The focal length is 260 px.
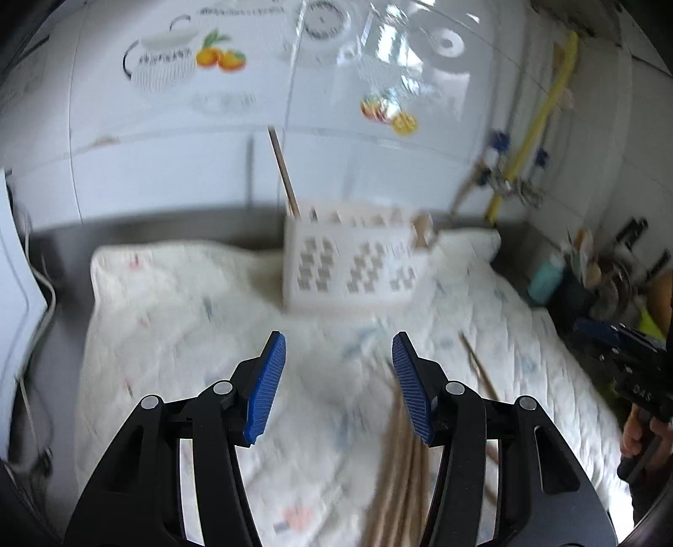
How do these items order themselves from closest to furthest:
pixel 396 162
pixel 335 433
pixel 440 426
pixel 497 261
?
pixel 440 426
pixel 335 433
pixel 396 162
pixel 497 261

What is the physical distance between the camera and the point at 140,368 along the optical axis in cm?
21.8

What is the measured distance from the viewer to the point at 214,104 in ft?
0.796

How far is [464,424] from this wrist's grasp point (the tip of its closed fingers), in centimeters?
8.2

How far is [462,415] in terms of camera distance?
6.1cm

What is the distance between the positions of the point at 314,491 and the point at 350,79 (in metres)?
0.462

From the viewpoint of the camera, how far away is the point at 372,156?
357 millimetres

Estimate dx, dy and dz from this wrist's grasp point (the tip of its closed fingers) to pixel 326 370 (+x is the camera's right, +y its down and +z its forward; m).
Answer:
(-0.014, 0.078, 0.149)

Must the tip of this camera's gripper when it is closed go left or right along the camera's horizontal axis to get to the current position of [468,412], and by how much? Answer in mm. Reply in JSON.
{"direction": "right", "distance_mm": 39}

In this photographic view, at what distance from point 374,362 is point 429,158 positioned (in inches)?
12.99

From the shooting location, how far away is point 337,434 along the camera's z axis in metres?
0.219

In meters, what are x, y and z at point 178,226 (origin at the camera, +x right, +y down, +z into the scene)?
(-0.219, -0.062, 0.302)

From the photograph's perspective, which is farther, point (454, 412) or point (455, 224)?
point (455, 224)

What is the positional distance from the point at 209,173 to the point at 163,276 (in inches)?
6.23

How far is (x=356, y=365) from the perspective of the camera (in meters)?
0.293

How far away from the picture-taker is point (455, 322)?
0.381 metres

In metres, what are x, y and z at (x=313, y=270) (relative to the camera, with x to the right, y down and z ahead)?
(-0.030, -0.002, 0.303)

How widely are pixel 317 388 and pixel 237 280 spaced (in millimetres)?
196

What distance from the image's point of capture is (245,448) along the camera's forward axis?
188 millimetres

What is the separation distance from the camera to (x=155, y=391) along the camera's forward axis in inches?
8.04

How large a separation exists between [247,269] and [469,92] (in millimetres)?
465

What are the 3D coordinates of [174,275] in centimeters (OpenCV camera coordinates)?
(-23.4, 0.5, 31.7)

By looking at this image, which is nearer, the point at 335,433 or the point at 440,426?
the point at 440,426

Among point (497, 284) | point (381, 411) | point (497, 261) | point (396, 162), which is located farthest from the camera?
point (497, 261)

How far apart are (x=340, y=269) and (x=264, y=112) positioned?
222 millimetres

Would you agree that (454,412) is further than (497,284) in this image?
No

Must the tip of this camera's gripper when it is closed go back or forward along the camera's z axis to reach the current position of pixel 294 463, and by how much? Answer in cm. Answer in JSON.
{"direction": "forward", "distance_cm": 5.6}
